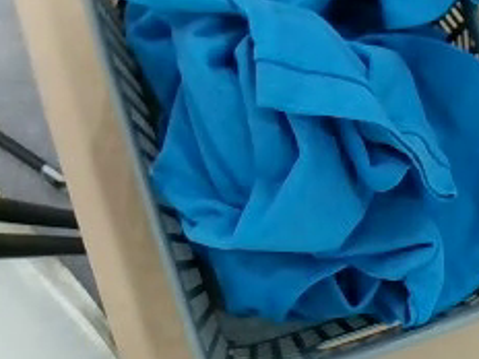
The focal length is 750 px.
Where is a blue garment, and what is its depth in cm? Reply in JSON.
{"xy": [327, 110], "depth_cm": 33.7}
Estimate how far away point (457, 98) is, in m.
0.427
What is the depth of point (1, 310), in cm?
104.9
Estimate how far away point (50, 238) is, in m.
0.764
